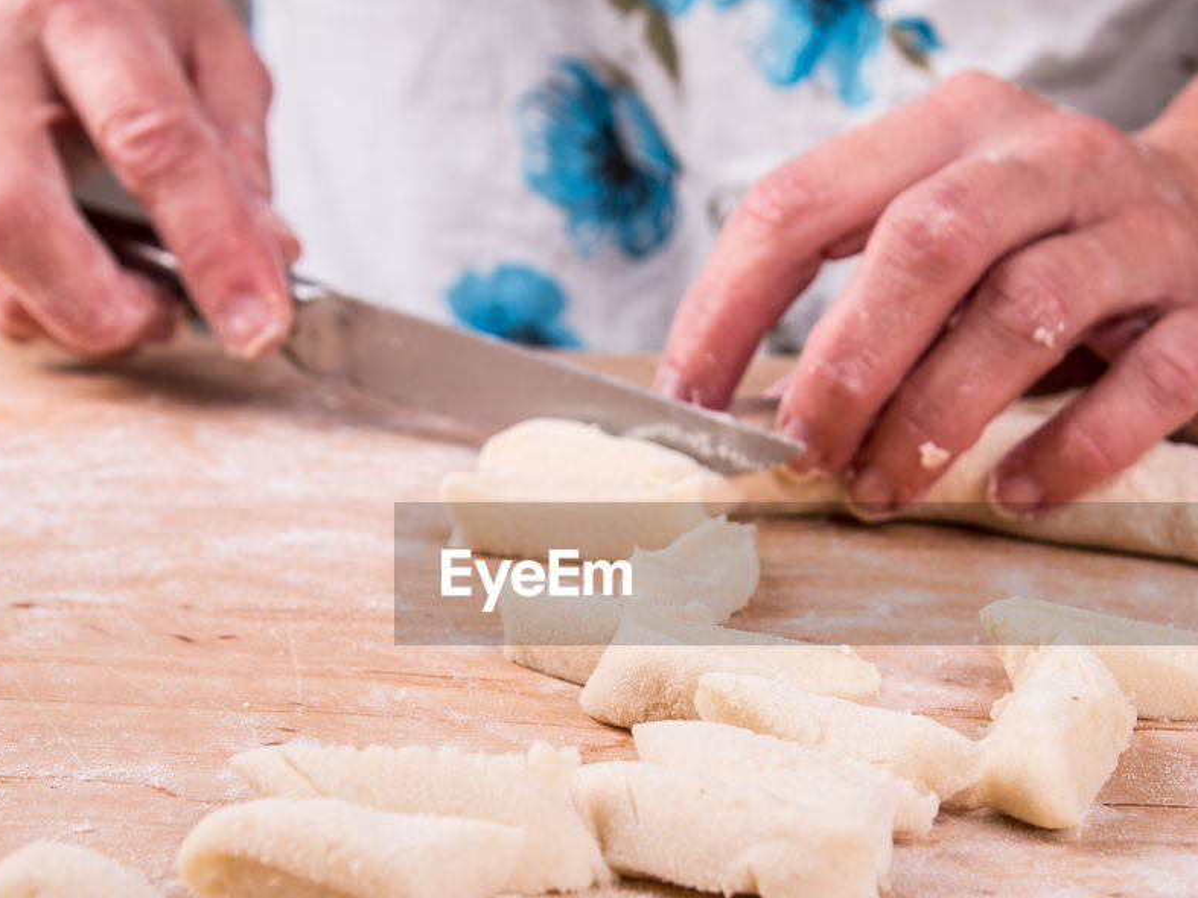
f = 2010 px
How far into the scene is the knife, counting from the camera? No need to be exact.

Roughly 18 in

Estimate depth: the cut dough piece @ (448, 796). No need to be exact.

Roughly 11 in

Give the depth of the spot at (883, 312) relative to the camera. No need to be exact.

Roughly 15 in

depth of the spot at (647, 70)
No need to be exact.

Roughly 22 in

